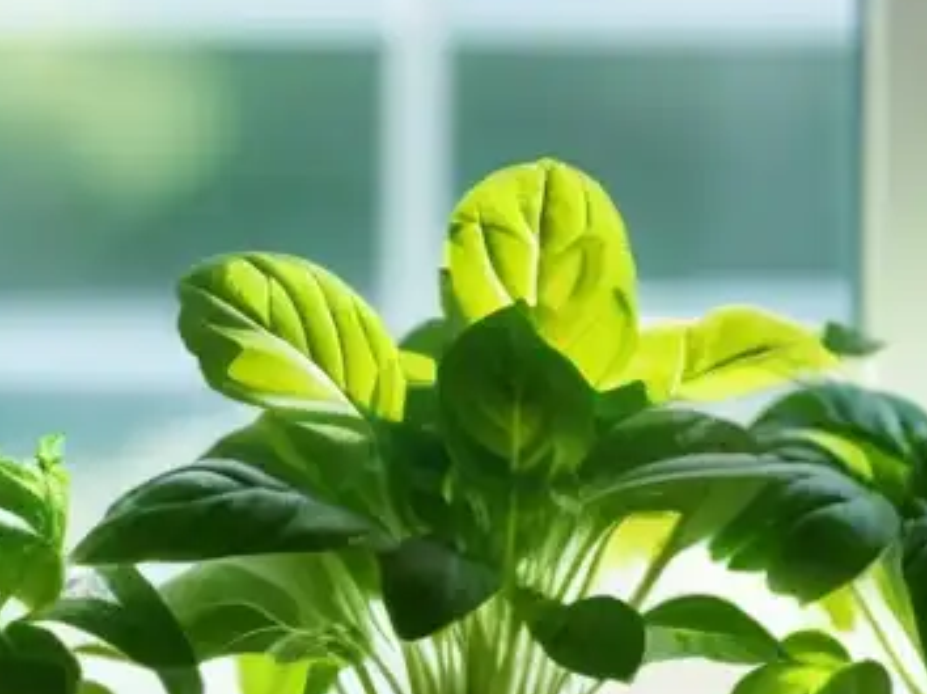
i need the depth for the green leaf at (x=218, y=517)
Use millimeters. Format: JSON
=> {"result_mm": 1014}
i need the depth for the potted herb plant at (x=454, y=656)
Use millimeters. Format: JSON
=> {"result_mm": 1083}
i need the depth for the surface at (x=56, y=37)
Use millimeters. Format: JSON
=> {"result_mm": 1286}
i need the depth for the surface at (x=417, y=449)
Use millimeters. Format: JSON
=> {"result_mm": 1055}
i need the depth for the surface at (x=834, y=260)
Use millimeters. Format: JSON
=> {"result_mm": 1285}
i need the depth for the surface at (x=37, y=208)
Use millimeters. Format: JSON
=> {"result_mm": 1289}
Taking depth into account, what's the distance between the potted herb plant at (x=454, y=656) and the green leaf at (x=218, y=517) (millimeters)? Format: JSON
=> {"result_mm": 100}
